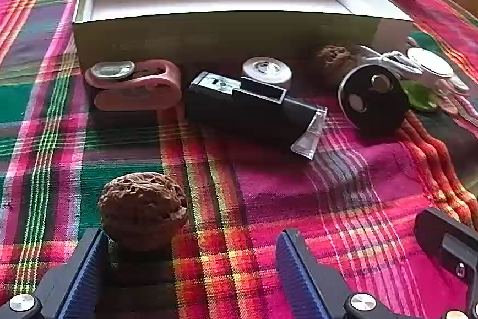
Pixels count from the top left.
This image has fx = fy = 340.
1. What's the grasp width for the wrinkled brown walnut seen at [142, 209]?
3.0 cm
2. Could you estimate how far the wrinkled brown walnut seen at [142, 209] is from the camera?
11.1 cm from the camera.
